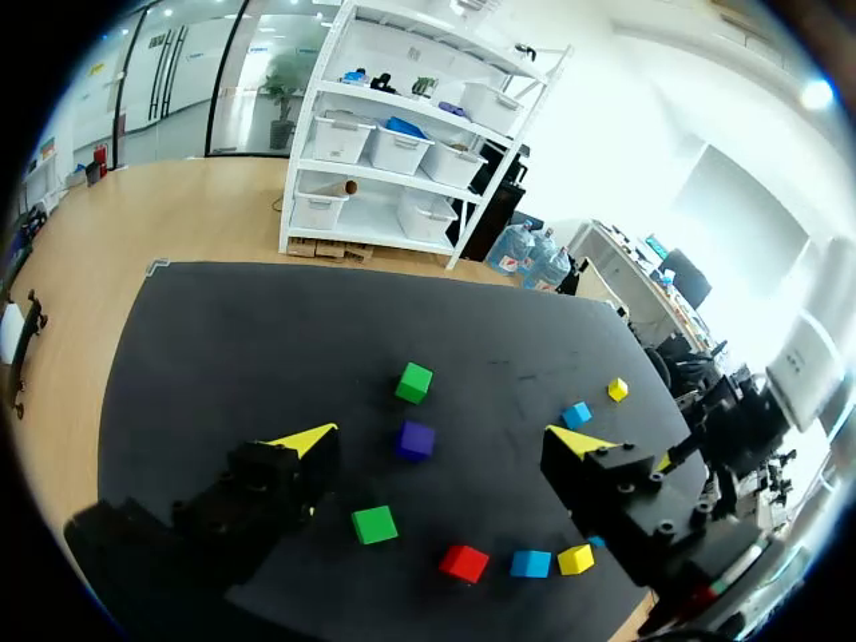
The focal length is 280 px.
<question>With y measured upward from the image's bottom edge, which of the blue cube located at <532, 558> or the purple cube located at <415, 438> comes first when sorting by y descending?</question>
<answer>The purple cube.</answer>
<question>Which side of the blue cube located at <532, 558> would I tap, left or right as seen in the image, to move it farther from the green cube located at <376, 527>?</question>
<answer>Left.</answer>
